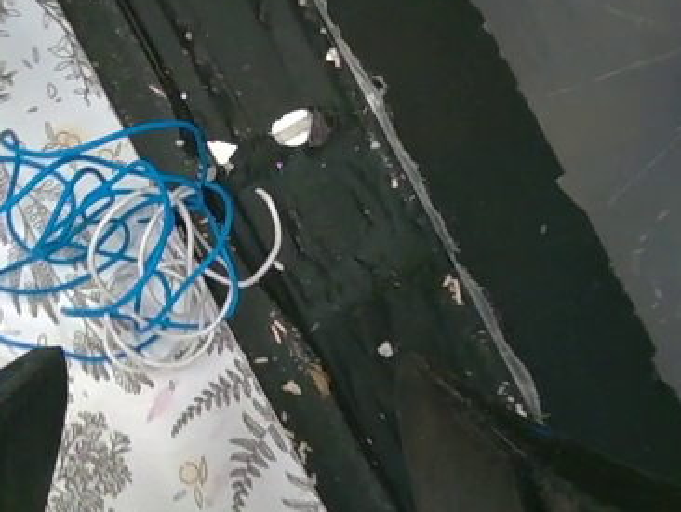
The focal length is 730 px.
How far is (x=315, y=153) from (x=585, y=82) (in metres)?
0.11

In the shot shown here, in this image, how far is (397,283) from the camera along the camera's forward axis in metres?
0.28

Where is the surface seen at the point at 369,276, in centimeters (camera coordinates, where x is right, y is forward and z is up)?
(1.0, 28.2, -0.8)

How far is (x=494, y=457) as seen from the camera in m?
0.09

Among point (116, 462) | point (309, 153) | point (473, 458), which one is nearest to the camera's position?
point (473, 458)

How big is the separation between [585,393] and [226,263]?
149 millimetres

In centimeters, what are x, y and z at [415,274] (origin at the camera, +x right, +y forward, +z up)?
(2.8, 28.5, -0.7)

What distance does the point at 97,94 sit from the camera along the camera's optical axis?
25.7 centimetres

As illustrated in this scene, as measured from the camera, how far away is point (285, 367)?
27.7cm

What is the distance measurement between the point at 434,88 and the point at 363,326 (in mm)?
94

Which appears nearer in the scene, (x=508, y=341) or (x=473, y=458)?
(x=473, y=458)

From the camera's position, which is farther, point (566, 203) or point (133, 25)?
point (566, 203)

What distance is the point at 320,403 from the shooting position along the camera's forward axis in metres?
0.28

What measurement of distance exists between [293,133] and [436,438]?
17.8 cm

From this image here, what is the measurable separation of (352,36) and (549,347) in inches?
5.54

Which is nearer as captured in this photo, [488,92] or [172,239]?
[172,239]

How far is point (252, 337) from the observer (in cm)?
27.3

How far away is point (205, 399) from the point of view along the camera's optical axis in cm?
26.3

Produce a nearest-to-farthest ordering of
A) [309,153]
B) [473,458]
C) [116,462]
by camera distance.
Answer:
[473,458], [116,462], [309,153]

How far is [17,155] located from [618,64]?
233mm

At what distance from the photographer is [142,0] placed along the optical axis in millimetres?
266

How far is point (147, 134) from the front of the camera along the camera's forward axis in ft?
0.87

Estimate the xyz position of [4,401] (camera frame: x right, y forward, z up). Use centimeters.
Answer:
(-5.0, 10.3, -2.2)
